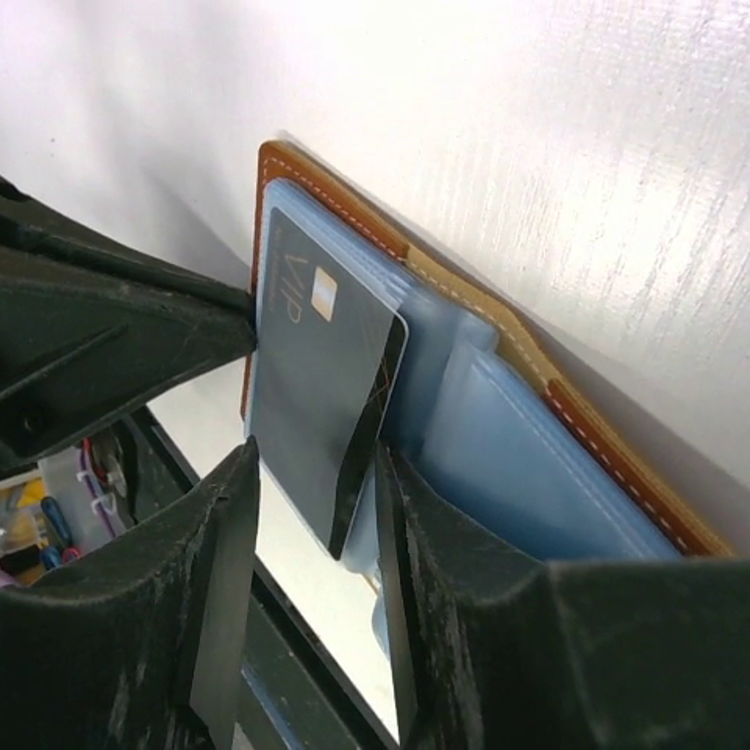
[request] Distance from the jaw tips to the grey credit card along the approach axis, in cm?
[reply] 1.7 centimeters
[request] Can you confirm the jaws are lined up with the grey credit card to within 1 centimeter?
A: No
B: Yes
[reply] A
